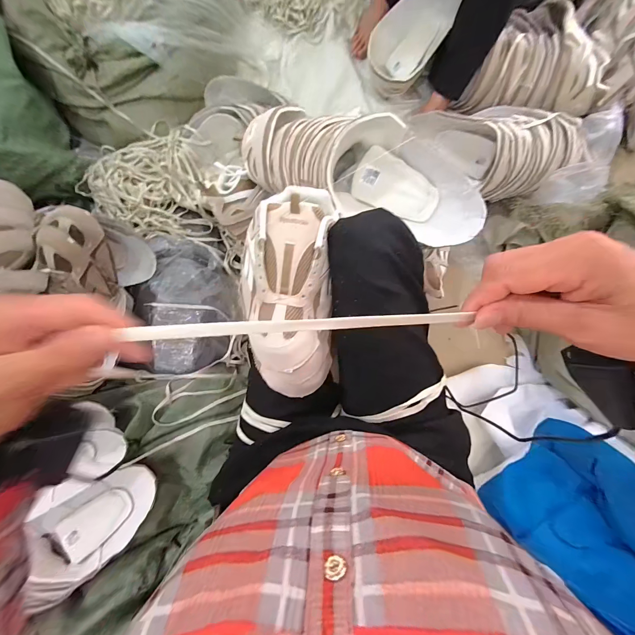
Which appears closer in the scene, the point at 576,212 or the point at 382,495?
the point at 382,495

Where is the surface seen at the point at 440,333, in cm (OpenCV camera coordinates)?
(32.5, 4.3, 75.5)

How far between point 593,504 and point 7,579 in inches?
31.50

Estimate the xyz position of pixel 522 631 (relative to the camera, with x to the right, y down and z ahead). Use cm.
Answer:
(8.7, 13.3, 12.1)

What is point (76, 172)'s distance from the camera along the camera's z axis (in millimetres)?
793

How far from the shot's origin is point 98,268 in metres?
0.596

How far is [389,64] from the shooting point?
82.4 centimetres

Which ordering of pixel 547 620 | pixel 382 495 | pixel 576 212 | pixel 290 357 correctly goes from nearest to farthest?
pixel 547 620
pixel 382 495
pixel 290 357
pixel 576 212

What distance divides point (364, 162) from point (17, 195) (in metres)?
0.717

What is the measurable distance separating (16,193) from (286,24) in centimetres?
91.4

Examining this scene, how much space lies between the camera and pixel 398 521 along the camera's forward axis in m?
0.170

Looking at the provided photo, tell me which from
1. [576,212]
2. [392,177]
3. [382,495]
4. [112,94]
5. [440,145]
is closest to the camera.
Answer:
[382,495]

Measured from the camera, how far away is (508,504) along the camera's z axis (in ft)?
1.823

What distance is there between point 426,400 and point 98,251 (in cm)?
69.6

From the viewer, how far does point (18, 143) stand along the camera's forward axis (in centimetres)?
70.1

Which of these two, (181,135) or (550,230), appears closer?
(550,230)

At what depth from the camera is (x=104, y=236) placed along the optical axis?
61.8 cm

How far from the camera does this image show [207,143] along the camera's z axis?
2.387ft

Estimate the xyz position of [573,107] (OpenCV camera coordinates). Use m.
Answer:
(0.586, -0.480, 0.651)

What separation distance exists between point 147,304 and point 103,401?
23.9 centimetres

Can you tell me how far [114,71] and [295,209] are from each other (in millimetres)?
883

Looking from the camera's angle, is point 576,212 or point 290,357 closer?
point 290,357

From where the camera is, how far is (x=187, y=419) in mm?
654
